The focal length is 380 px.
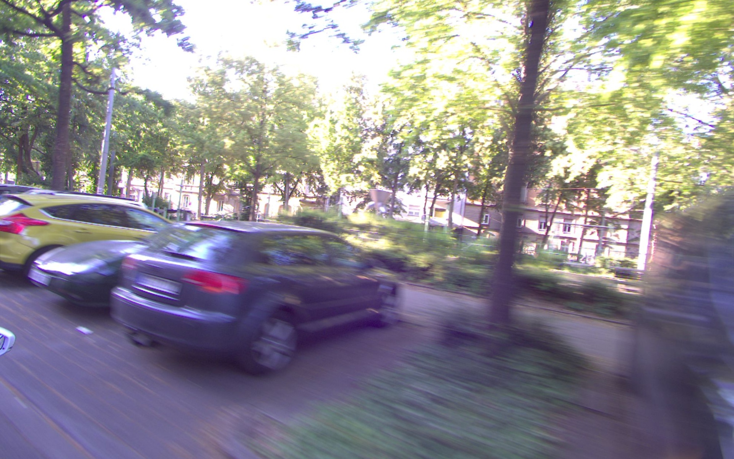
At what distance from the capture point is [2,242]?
18.5 feet

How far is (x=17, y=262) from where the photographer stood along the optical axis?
5.76 metres

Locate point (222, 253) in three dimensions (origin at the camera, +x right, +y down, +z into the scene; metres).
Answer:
(-1.42, 0.13, 3.66)

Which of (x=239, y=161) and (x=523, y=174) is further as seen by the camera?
(x=239, y=161)

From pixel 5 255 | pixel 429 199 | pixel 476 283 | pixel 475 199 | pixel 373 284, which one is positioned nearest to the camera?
pixel 373 284

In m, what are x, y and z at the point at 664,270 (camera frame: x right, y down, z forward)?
(2.22, 0.22, 2.84)

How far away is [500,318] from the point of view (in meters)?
4.20

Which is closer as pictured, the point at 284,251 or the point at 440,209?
the point at 284,251

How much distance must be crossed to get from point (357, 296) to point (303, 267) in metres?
0.84

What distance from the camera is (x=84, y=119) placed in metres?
26.9

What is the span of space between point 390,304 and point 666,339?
13.0 ft

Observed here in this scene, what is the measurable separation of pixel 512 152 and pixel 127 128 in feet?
126

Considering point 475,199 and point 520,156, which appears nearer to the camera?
point 520,156

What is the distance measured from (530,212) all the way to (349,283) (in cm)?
227

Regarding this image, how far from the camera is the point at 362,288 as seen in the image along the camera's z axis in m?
4.98

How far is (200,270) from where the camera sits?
10.7 ft

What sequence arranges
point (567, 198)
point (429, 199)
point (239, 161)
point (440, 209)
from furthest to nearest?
point (440, 209) > point (429, 199) > point (567, 198) > point (239, 161)

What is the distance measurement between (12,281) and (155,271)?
15.9 feet

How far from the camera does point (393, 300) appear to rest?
5.99 meters

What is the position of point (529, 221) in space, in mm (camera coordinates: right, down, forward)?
(1797, -195, 4225)

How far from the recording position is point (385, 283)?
18.3ft

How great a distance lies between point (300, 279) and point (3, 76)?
60.1ft

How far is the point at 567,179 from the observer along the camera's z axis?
36677 mm
